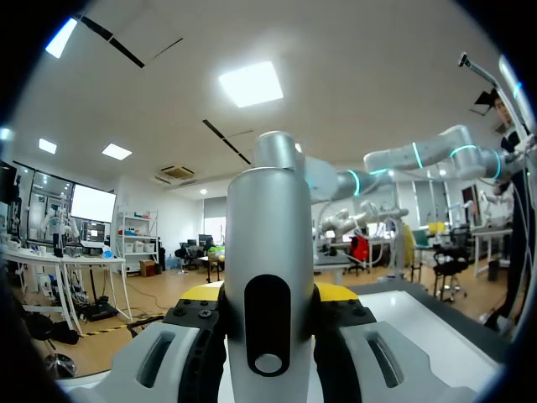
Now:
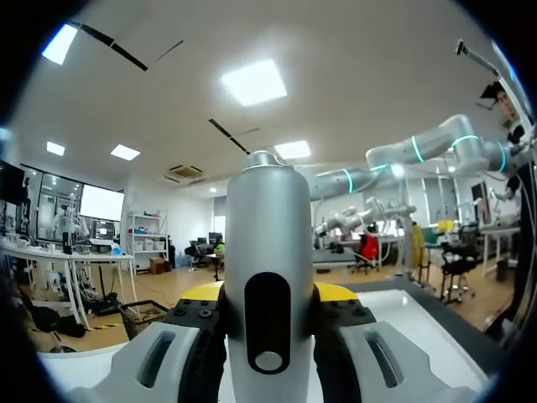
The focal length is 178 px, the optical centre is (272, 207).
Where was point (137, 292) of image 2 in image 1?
[128, 296]
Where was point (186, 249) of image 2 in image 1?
[176, 251]
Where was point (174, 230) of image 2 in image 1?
[164, 232]
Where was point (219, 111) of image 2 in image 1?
[213, 111]
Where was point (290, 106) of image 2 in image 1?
[286, 108]
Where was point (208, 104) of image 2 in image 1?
[203, 105]
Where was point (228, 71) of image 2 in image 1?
[225, 72]
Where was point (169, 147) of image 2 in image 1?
[161, 147]
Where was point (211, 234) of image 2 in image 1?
[200, 236]
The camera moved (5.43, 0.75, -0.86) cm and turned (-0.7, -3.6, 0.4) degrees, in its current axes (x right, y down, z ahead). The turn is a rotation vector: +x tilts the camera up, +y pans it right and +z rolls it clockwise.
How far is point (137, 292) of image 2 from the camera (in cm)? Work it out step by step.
Match in image 1: (128, 296)
Lens distortion: too large to triangulate
Estimated depth ≈ 203.6 cm
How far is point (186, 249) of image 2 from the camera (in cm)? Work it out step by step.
Match in image 1: (176, 251)
Lens distortion: too large to triangulate
Estimated depth ≈ 455.0 cm
